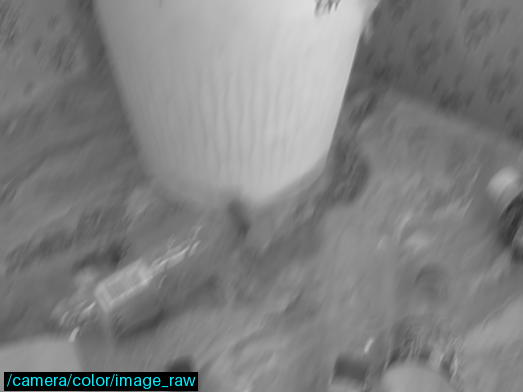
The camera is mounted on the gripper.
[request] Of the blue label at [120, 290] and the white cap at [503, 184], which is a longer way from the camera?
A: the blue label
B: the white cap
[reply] B
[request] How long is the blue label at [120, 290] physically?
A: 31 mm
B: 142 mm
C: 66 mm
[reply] C
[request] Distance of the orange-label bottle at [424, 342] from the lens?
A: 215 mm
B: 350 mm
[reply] B
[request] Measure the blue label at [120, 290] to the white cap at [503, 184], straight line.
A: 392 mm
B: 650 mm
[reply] A
